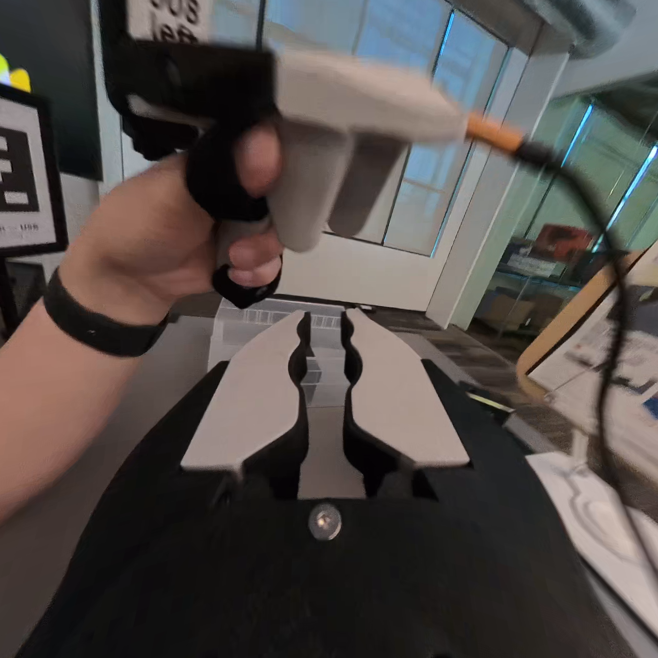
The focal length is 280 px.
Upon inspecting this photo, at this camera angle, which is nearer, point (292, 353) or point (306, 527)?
point (306, 527)

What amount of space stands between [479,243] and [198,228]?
3484 millimetres

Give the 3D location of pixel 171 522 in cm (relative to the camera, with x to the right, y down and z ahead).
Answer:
(-3.1, 3.7, 5.4)

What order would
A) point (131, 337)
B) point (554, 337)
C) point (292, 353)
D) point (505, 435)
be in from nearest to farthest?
point (505, 435) → point (292, 353) → point (131, 337) → point (554, 337)

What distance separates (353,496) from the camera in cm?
32.8

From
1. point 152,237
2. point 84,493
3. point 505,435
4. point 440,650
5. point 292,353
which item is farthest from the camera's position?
point 84,493

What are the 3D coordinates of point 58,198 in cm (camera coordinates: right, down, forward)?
(-61.7, -29.7, 62.8)

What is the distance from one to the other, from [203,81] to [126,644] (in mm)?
128

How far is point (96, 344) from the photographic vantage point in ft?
0.54

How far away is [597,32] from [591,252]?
2138mm

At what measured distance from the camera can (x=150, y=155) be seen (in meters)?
0.16

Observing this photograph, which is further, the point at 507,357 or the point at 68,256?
the point at 507,357

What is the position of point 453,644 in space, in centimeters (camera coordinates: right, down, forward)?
(1.7, 4.3, 3.8)

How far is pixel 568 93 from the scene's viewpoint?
243.6 cm

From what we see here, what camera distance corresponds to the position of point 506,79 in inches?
106.28

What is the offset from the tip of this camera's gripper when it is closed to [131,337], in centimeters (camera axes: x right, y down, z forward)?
(-11.9, 1.3, 2.3)

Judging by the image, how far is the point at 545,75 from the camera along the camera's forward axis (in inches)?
99.51

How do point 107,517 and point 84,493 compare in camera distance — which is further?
point 84,493

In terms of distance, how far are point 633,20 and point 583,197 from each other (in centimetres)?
376.8

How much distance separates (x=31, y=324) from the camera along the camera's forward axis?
0.16 m

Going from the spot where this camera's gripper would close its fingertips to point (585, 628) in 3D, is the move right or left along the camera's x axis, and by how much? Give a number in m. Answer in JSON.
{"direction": "right", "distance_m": 0.040}

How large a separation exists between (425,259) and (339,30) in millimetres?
2217

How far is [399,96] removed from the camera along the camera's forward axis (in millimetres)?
74

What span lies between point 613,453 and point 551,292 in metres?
3.99

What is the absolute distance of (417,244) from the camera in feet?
10.88

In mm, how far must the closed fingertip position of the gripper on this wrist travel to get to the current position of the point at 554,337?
397

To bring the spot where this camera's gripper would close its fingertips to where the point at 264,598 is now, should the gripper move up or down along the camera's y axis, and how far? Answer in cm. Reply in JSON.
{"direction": "down", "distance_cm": 4.8}
